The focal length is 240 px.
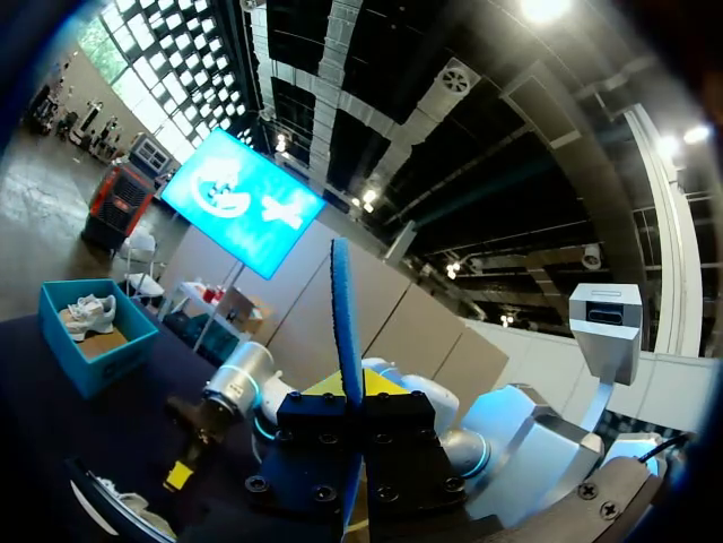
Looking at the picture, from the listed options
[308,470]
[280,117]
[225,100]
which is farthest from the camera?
[280,117]

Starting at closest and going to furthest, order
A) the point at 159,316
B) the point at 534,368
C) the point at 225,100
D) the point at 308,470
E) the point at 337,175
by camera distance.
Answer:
1. the point at 308,470
2. the point at 159,316
3. the point at 534,368
4. the point at 225,100
5. the point at 337,175

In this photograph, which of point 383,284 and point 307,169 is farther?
point 307,169

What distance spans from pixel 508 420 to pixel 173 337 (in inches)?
49.60

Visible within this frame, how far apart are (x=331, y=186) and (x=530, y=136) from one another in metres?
6.323

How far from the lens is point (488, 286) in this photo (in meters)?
6.988

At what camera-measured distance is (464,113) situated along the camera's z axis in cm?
347.5

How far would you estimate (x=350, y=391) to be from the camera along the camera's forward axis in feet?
0.284

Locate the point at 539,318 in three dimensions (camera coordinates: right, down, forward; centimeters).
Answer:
(588.8, 135.1, 612.2)

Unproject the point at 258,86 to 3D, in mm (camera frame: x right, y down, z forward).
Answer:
(-2901, -5449, 4752)

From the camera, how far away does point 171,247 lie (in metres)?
3.755

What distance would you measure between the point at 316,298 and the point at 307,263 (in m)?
0.340

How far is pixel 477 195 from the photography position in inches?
185.32

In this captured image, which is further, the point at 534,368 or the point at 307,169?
the point at 307,169

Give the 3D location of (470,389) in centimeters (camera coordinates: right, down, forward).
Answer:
(119.9, 121.5, 218.0)

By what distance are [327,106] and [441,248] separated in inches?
206.49

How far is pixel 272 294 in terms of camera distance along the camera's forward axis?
2137 mm

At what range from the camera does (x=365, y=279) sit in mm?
2202

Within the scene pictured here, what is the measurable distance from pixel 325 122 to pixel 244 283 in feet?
16.735

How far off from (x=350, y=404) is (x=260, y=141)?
351.46 inches

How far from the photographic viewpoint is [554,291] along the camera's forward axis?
5144mm

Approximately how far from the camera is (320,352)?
2.109 m

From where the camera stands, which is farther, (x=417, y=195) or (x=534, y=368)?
(x=417, y=195)
